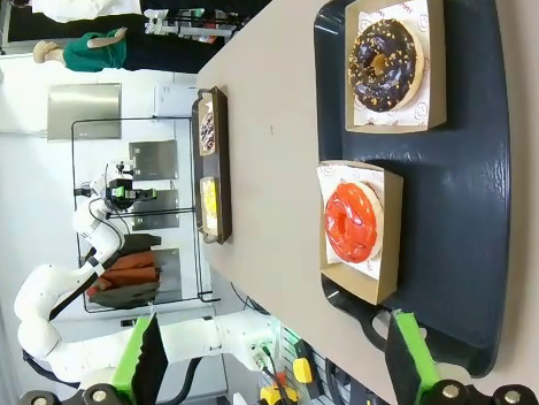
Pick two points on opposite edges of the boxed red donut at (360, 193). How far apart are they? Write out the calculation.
Physical size ≈ 15.4 cm
Opposite edges: (359, 162), (359, 297)
Size in the image = 297 - 162 = 135 px
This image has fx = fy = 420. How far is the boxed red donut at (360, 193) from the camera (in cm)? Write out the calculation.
Distance = focal length × physical size / size in the image = 420 × 15.4 / 135 = 47.9 cm
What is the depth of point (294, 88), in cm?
64.2
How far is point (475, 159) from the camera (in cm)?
32.9
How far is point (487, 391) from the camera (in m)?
0.321
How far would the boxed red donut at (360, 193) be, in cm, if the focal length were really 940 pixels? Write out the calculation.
Distance = focal length × physical size / size in the image = 940 × 15.4 / 135 = 107.2 cm
